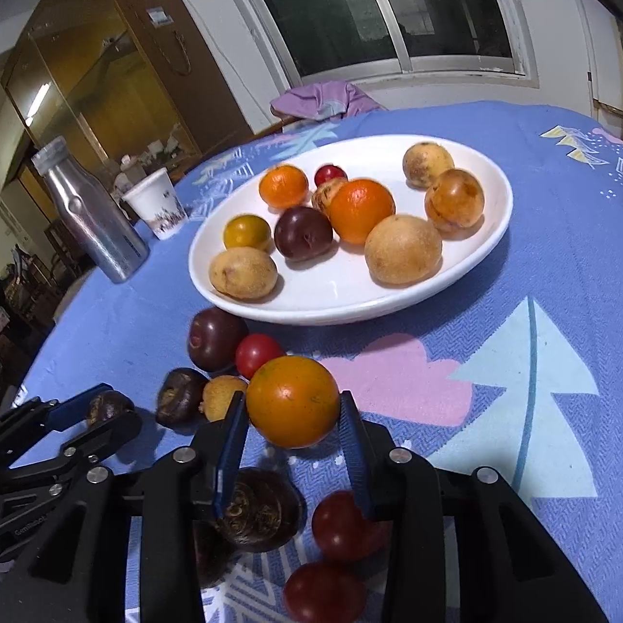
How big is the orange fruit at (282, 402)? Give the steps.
Physical size: about 3.7 cm
Edge pixels: (245, 402), (339, 402)
Size in the image = 339 - 245 = 94 px
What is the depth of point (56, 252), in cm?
146.0
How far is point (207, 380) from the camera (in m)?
0.166
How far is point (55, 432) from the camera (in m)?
0.208
